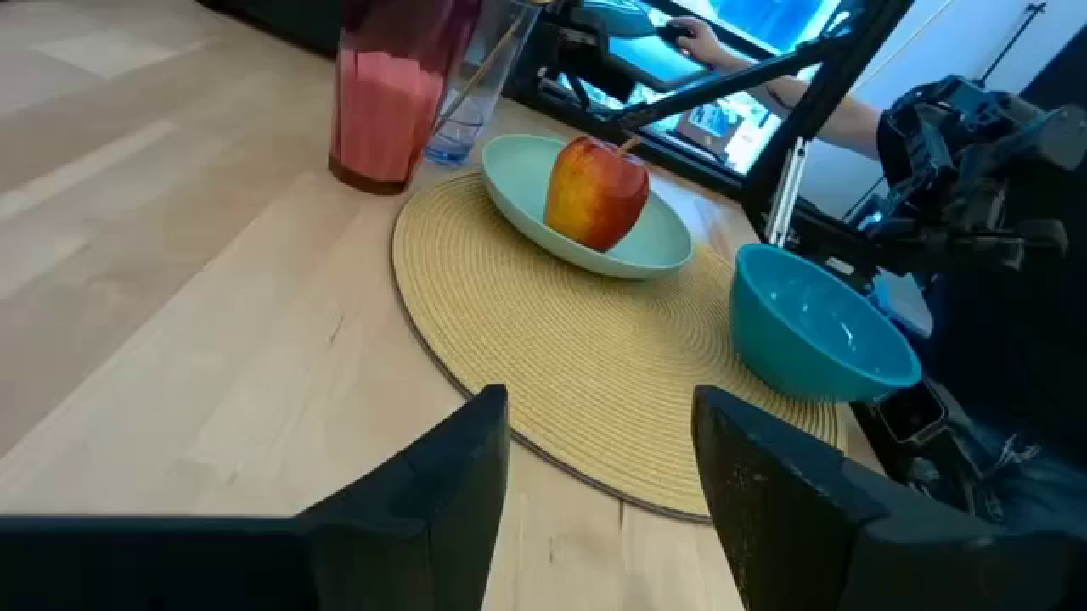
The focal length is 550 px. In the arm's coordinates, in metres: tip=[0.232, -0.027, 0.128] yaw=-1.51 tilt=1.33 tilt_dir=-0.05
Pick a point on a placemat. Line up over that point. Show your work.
Placemat: at (561, 364)
Spot straight below the gripper: below the picture
Offset right in the picture ≈ 0.056 m
Offset up in the picture ≈ 0.177 m
Picture right, in the arm's axes = (cos(yaw), sin(yaw)) = (cos(-1.51), sin(-1.51)) = (0.061, -0.998)
Picture up, in the arm's axes = (-sin(yaw), cos(yaw)) = (0.998, 0.061)
Move = offset right × picture right + offset up × picture up = 0.056 × (0.061, -0.998) + 0.177 × (0.998, 0.061) = (0.180, -0.045) m
Target = tip + move = (0.232, -0.027) + (0.180, -0.045) = (0.412, -0.072) m
Length of the move = √(0.180² + (-0.045)²) = 0.186 m
Already lined up (within 0.02 m)? 0.186 ≥ 0.02, so no
